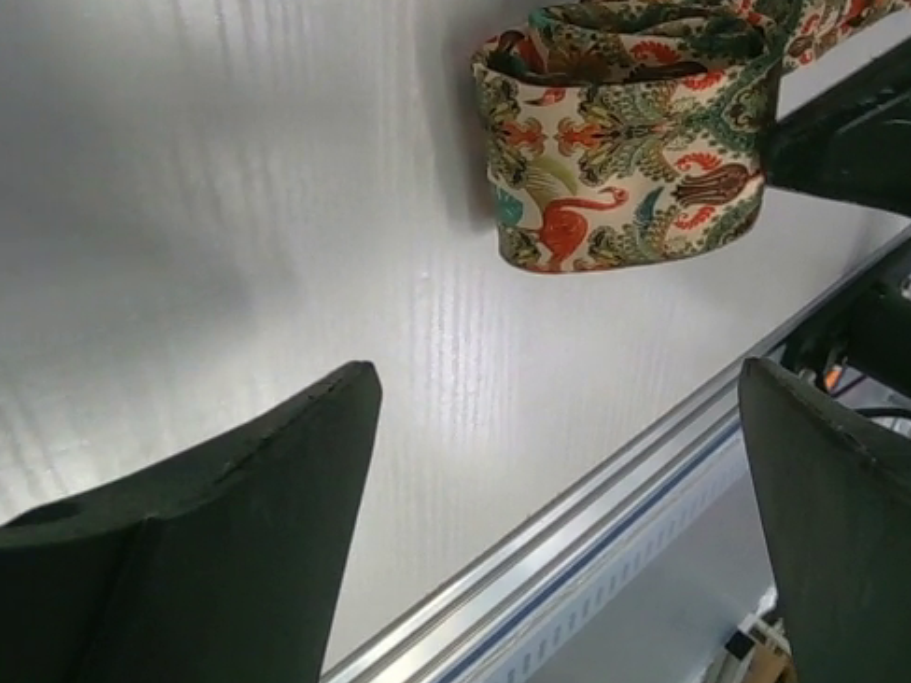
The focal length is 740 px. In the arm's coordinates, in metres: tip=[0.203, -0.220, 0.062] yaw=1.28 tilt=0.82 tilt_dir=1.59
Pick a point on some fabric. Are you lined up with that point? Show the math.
Fabric: at (630, 99)
Where the gripper would land if it went straight down: (391, 262)
Gap right in the picture ~ 0.036 m
Gap up in the picture ~ 0.044 m
Picture right, in the arm's axes = (cos(yaw), sin(yaw)) = (cos(1.28), sin(1.28)) = (0.287, 0.958)
Picture up, in the arm's axes = (-sin(yaw), cos(yaw)) = (-0.958, 0.287)
Move = gap right * picture right + gap up * picture up = 0.036 * (0.287, 0.958) + 0.044 * (-0.958, 0.287) = (-0.032, 0.047) m
Goal = tip + move = (0.203, -0.220) + (-0.032, 0.047) = (0.171, -0.173) m
Distance to move = sqrt((-0.032)**2 + 0.047**2) = 0.057 m
Lined up (within 0.02 m)? 0.057 >= 0.02, so no
